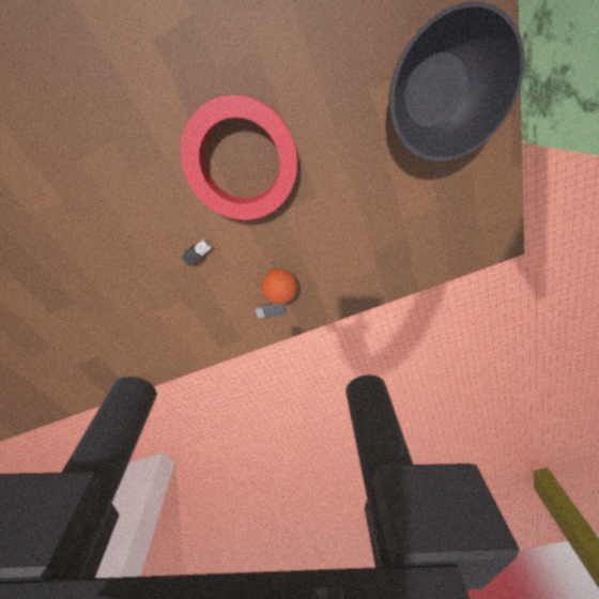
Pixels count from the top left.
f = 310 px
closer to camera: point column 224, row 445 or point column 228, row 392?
point column 228, row 392
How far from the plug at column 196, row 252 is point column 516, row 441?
2.644 meters
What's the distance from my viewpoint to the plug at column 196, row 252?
0.353 meters
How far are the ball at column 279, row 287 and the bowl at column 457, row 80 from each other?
0.257 meters
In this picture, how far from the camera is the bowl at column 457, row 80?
0.284 meters
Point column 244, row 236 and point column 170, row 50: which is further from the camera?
point column 244, row 236
